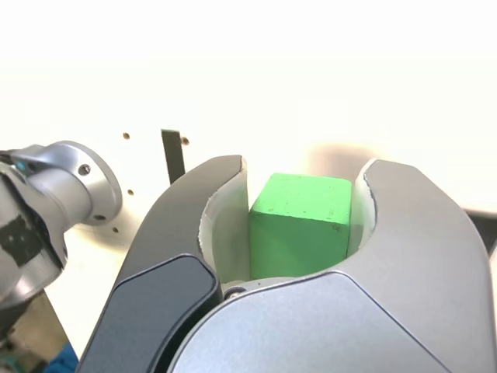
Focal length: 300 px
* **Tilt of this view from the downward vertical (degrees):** 34
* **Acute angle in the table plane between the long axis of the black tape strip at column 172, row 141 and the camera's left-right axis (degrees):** 88
